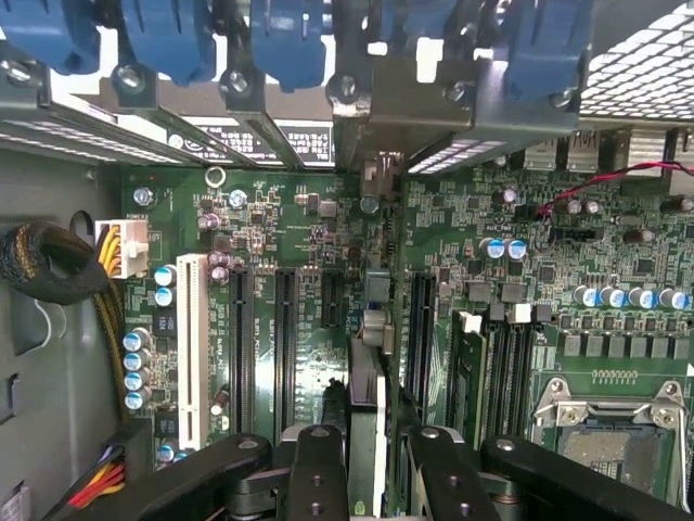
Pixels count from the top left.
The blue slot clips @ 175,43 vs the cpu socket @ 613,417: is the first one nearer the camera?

yes

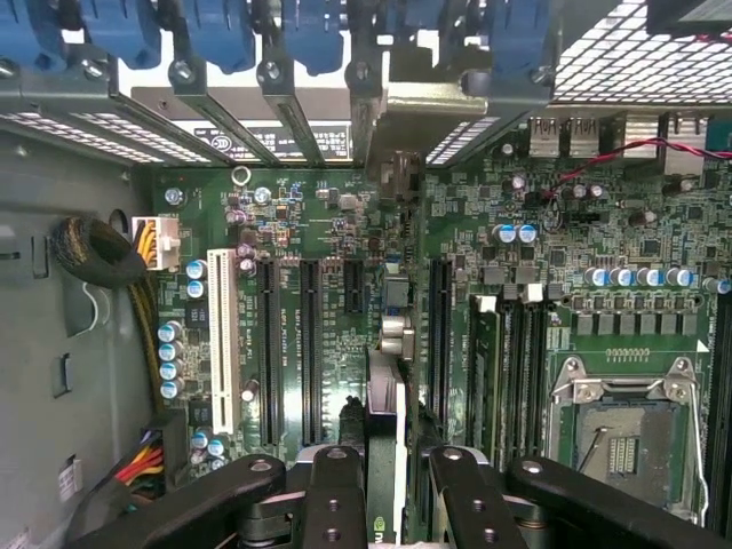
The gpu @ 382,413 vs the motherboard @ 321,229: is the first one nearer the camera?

yes

